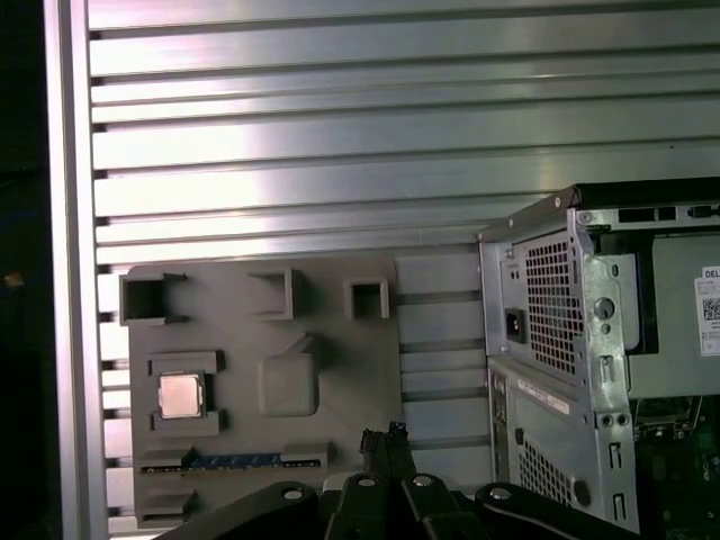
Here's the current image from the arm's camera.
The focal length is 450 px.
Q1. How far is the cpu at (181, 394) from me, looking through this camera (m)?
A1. 0.346 m

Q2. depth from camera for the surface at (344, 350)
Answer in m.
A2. 0.363 m

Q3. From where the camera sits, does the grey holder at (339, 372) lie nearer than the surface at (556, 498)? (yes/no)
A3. no

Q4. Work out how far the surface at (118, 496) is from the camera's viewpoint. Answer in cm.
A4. 36.3 cm

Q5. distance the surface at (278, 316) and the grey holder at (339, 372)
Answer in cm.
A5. 7.6 cm

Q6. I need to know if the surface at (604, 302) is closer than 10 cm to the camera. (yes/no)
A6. no

